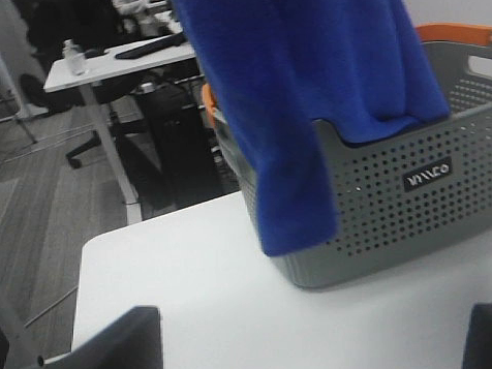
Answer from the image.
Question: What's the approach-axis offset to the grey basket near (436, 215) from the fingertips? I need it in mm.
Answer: 321 mm

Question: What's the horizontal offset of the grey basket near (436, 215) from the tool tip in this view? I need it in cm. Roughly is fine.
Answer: right by 12 cm

